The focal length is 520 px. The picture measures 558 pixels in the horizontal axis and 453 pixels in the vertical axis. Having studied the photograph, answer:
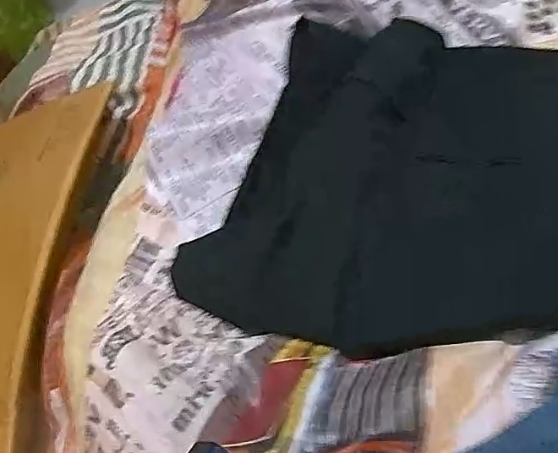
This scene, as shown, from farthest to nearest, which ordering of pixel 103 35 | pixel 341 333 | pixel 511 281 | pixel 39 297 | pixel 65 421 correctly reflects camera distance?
pixel 103 35
pixel 39 297
pixel 65 421
pixel 341 333
pixel 511 281

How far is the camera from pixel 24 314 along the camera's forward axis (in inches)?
14.62

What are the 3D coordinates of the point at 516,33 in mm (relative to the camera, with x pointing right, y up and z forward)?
(183, 168, 380)

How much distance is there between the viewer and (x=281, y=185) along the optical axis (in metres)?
0.310

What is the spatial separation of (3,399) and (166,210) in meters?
0.184

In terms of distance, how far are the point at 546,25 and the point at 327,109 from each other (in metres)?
0.215

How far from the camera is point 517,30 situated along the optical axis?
38.0cm

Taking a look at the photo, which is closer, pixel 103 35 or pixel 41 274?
pixel 41 274

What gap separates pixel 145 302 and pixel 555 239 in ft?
0.733

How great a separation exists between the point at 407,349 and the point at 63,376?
0.876ft

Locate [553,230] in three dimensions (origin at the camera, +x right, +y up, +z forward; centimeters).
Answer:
(14.1, 0.1, 24.4)

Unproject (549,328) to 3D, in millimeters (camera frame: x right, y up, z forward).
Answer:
(129, -48, 222)

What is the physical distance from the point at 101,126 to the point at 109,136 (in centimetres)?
3.4

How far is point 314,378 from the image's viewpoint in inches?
10.23

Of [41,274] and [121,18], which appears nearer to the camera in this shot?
[41,274]

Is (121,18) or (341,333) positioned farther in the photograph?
(121,18)

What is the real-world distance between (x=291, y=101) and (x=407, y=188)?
0.334 feet

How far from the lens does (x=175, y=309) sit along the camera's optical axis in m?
0.282

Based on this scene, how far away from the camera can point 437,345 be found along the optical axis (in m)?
0.246

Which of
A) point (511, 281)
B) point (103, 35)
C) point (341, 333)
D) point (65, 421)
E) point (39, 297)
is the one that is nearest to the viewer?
point (511, 281)

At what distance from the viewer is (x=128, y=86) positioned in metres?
0.630

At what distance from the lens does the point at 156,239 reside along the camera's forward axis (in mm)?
328

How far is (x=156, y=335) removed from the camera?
0.268m
